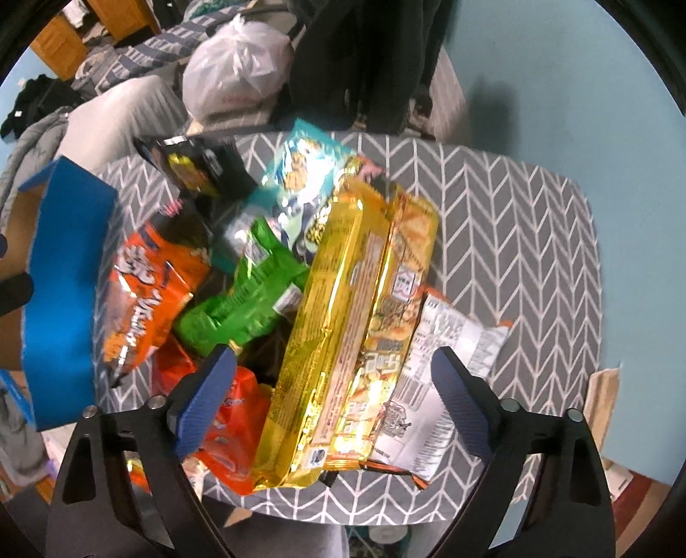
I'd like to know the width of the long yellow cracker packet located at (317, 368).
About 40 millimeters
Where along the depth axis is the long yellow cracker packet located at (317, 368), counting from the camera?
About 134 millimeters
Can you tell how far the bag located at (241, 66) is from the camera?
About 380 millimeters
